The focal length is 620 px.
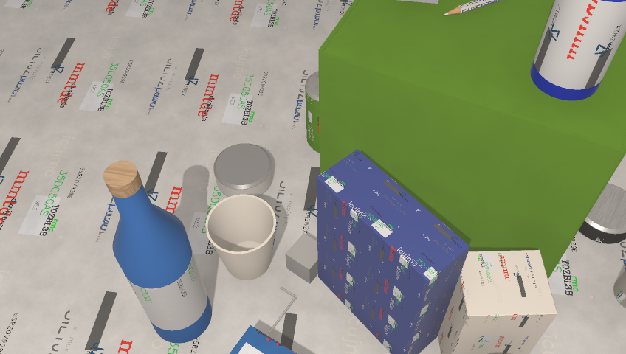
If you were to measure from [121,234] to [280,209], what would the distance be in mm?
315

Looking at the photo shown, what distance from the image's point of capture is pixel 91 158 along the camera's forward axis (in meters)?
0.950

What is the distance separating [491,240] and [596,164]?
0.623ft

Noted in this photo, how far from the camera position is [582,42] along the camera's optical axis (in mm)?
535

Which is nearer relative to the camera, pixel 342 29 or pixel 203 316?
pixel 342 29

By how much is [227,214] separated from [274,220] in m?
0.073

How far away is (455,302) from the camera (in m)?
0.670

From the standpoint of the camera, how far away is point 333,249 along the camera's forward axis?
2.363 ft

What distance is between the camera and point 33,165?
944 mm

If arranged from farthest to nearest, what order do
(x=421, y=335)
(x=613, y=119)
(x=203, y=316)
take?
(x=203, y=316)
(x=421, y=335)
(x=613, y=119)

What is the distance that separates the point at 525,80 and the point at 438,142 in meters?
0.106

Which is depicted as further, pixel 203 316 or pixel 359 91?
pixel 203 316

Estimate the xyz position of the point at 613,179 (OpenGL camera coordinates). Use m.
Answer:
(0.444, -0.004, -0.911)

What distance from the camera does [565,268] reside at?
0.825 metres

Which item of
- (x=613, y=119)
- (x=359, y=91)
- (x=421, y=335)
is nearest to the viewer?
(x=613, y=119)

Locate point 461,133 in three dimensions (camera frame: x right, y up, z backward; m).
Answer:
(0.150, 0.044, -0.627)

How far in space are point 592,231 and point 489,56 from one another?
346 mm

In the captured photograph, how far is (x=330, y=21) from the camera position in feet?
3.731

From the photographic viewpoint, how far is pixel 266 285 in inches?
32.14

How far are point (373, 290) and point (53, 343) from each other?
1.341 ft

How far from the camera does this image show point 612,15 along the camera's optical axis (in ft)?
1.667

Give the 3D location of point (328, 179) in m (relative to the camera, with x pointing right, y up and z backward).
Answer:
(0.016, -0.003, -0.641)
